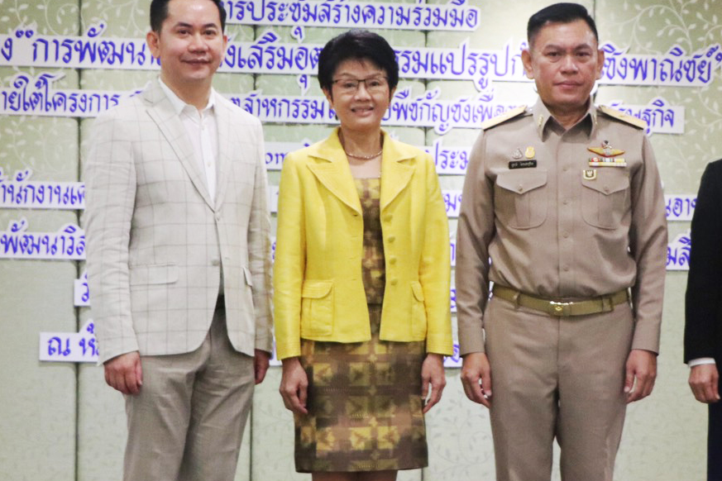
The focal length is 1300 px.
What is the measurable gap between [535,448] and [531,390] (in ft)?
0.53

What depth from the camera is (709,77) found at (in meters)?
4.85

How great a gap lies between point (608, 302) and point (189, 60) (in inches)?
49.9

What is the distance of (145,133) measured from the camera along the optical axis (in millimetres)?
3395

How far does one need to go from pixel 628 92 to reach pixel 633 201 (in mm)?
1399

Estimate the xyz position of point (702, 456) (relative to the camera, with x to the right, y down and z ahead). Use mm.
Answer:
(1291, 818, 4824)

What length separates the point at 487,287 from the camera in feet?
11.8

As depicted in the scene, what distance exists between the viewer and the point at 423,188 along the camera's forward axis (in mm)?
3442

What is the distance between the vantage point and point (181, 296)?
3340 mm

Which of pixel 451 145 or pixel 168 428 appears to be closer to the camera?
pixel 168 428

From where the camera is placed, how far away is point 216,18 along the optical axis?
3434mm

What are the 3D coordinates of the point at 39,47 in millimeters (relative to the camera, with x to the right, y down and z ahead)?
(-1154, -693, 4816)

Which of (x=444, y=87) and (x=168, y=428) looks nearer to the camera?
(x=168, y=428)

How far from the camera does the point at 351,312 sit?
334 centimetres

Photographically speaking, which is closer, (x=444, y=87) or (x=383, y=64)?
(x=383, y=64)

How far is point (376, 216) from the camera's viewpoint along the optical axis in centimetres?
339

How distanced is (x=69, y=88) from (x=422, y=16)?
1.31 metres

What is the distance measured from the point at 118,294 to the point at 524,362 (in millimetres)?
1065

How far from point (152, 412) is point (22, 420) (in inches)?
64.1

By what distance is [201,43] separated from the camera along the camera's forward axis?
3403mm

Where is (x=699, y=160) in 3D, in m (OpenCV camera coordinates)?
(1.27, -0.30, 4.84)
